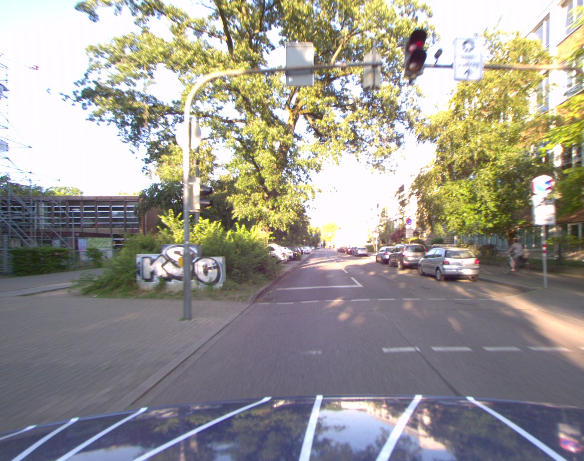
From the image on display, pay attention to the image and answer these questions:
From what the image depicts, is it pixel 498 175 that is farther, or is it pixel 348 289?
pixel 498 175

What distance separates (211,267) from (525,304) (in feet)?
34.5

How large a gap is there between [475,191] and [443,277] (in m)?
7.94

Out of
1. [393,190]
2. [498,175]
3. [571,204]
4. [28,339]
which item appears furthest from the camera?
[393,190]

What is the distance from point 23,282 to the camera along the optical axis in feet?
43.8

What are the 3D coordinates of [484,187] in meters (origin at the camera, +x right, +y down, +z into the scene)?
(10.84, -2.38, 15.54)

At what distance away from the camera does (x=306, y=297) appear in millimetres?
9545

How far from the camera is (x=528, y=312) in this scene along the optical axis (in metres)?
7.48

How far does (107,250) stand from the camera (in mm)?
23079

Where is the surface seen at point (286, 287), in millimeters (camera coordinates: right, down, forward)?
(-146, 2417, 12220)

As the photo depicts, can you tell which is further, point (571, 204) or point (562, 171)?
point (562, 171)

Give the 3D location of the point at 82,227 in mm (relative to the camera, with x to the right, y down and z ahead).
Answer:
(-28637, -144, 43866)

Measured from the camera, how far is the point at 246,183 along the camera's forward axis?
597 inches

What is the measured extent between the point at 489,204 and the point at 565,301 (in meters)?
8.12

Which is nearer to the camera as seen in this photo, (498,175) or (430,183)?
(498,175)

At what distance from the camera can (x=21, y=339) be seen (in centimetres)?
573

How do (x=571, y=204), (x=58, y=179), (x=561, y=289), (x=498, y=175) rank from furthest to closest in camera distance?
(x=58, y=179) > (x=498, y=175) > (x=561, y=289) > (x=571, y=204)

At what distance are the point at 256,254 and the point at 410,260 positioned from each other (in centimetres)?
1013

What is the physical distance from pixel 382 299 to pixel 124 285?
323 inches

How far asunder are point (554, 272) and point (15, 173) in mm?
37188

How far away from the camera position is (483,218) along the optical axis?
18852 mm

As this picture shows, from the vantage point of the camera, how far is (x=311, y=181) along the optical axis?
60.7ft

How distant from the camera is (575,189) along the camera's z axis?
779 cm
